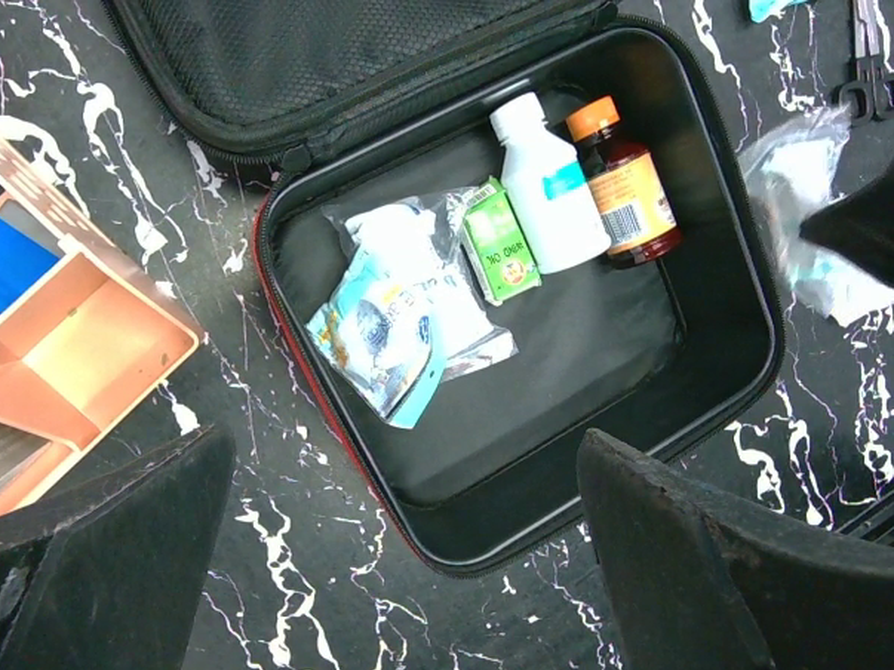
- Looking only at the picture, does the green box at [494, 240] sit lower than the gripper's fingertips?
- Nope.
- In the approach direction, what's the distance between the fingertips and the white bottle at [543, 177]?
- 20.9 centimeters.
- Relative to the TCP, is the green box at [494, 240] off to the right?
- Yep.
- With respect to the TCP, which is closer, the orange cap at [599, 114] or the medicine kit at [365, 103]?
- The medicine kit.
